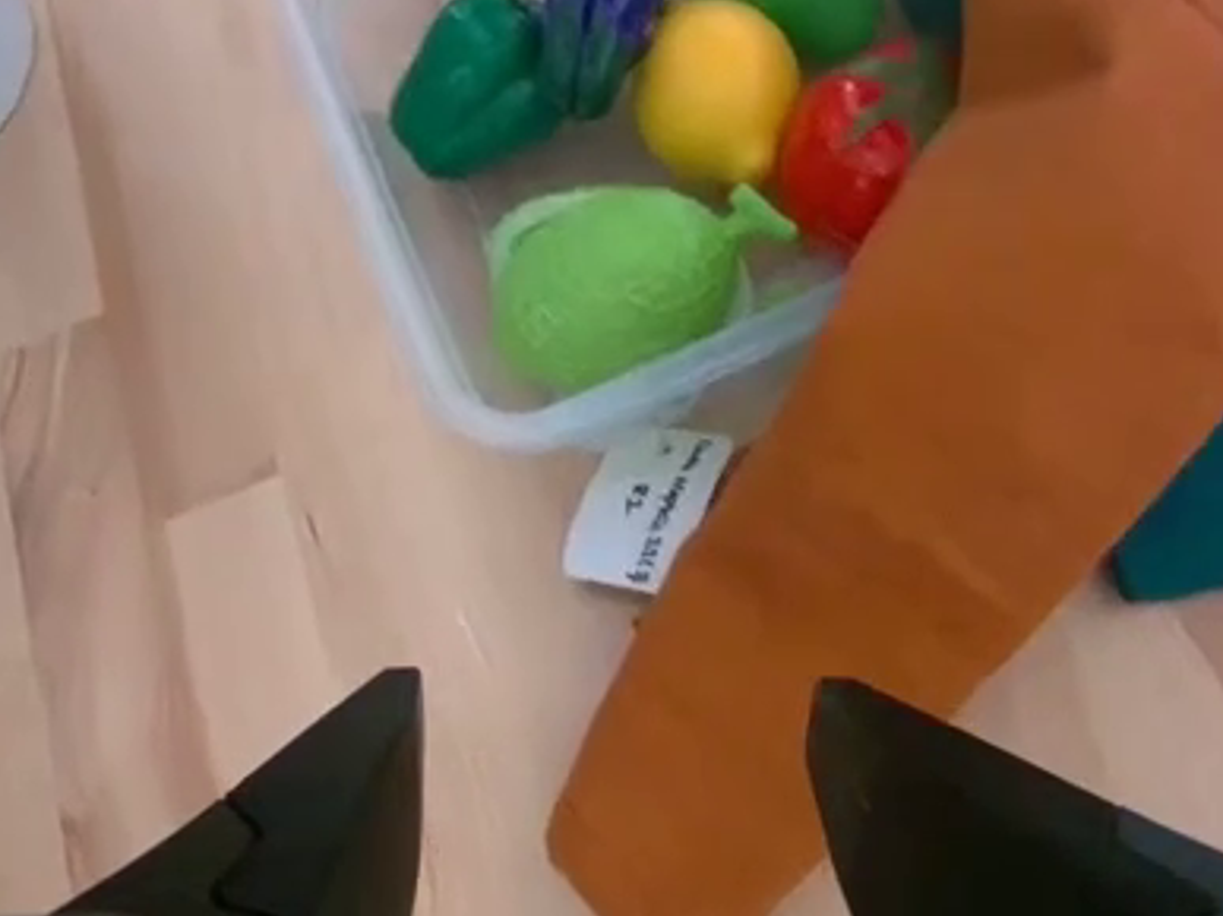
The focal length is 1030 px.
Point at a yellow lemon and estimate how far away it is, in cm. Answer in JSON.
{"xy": [718, 74], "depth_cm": 25.8}
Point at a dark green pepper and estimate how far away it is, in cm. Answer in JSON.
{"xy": [472, 108], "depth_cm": 28.1}
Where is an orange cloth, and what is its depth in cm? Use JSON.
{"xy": [1098, 251], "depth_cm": 19.3}
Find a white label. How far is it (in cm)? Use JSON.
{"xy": [662, 469], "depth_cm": 27.5}
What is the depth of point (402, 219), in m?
0.321
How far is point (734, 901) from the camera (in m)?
0.228
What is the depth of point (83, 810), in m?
0.302
